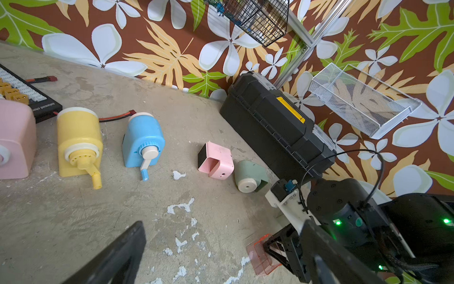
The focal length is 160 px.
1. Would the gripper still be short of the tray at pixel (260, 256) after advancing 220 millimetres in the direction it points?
No
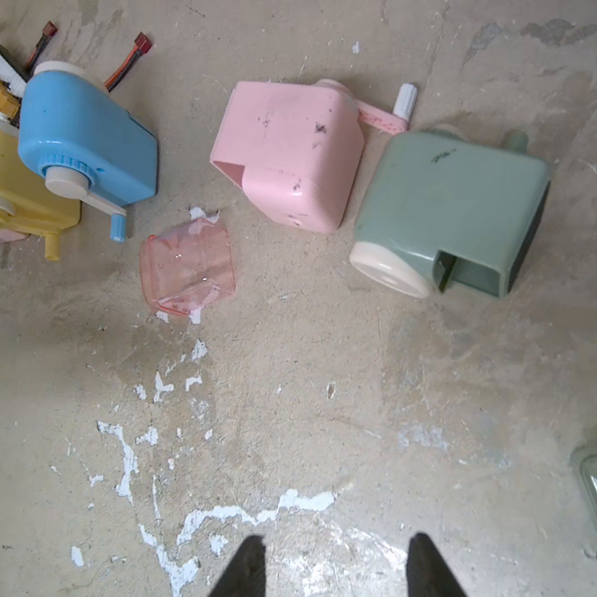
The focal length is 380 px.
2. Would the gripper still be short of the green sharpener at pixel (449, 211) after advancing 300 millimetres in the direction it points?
No
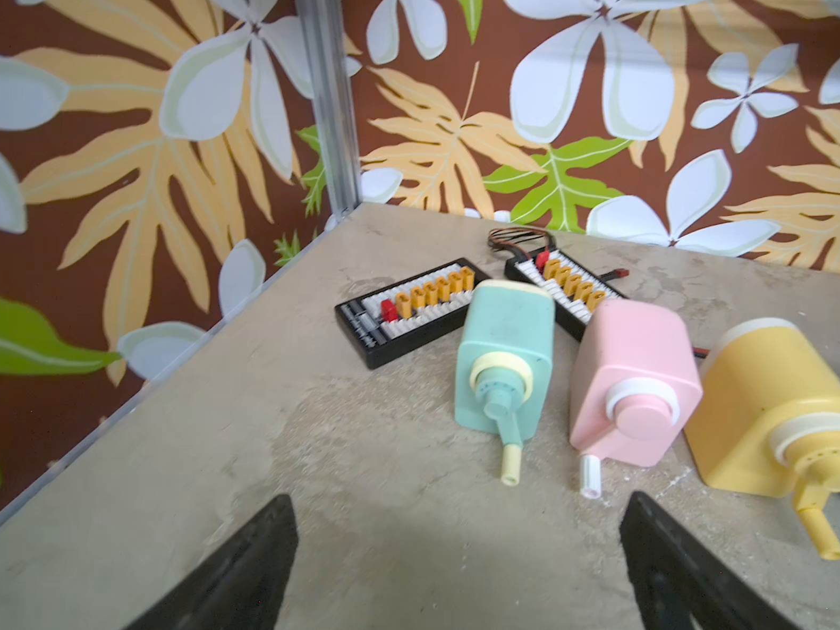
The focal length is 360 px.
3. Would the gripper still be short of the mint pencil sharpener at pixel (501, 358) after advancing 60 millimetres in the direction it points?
Yes
